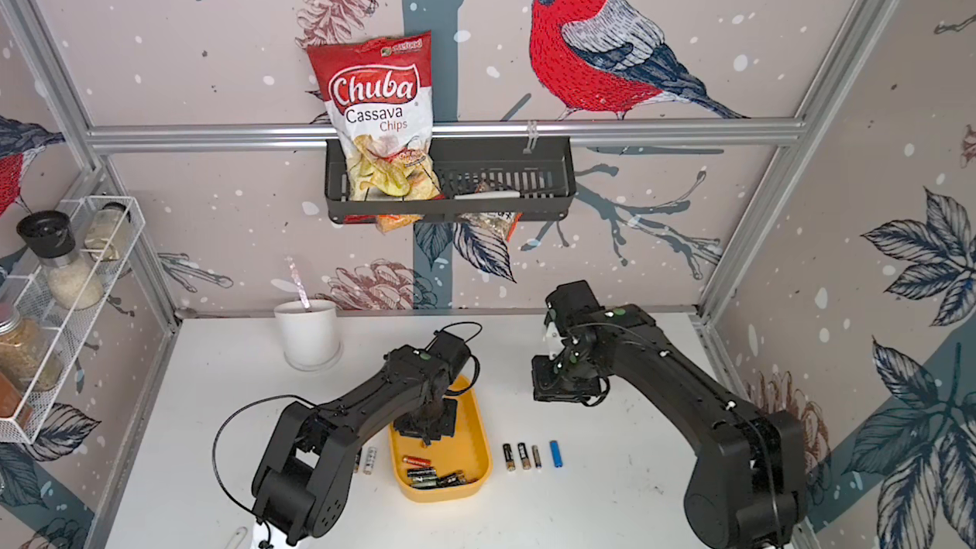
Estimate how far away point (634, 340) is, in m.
0.657
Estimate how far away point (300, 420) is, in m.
0.614
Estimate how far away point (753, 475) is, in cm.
56.3
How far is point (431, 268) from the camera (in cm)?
121.9
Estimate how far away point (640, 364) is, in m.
0.639
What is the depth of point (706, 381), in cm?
59.4
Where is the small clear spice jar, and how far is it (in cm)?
(104, 233), 85.9 cm
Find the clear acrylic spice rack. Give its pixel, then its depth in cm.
(67, 259), 76.3 cm
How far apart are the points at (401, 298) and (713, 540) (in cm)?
84.3
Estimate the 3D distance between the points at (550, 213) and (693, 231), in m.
0.418
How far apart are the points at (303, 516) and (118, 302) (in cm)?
72.4
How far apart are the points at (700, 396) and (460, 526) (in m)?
0.483
